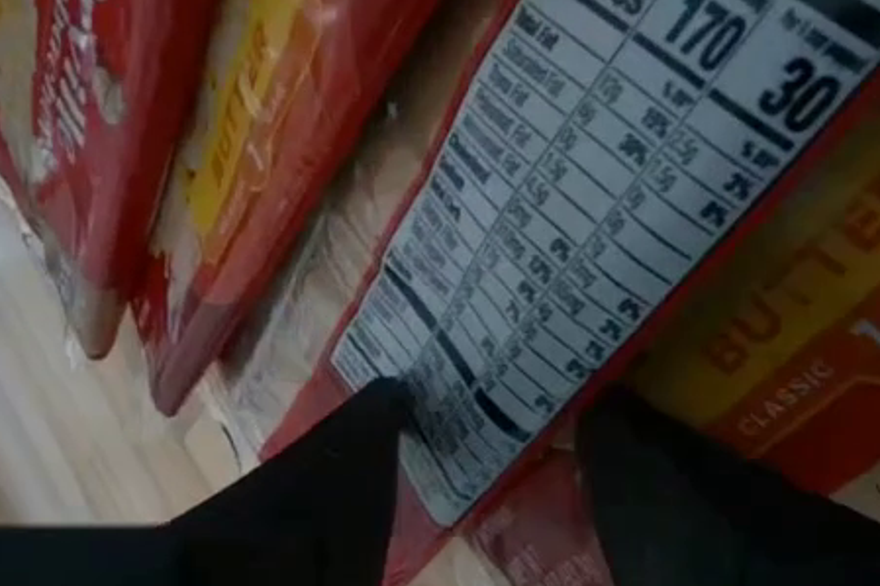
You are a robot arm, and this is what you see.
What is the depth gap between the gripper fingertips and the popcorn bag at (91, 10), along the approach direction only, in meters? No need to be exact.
0.04
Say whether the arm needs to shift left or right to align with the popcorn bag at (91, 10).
left
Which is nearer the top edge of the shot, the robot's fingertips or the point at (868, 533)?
the robot's fingertips
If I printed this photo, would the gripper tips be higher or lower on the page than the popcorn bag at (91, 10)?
lower
